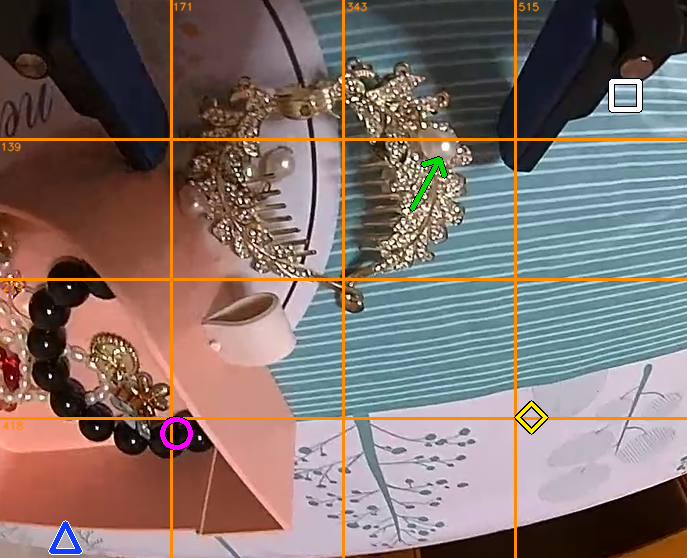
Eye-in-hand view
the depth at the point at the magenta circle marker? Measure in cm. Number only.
16.9

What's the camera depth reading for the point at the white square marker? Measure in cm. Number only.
11.2

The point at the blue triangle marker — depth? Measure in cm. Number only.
25.5

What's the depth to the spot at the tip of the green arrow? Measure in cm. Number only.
10.7

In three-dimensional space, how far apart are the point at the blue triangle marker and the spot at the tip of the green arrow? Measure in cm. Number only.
34.2

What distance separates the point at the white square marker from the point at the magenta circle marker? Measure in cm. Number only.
19.5

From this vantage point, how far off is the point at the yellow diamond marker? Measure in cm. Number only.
18.4

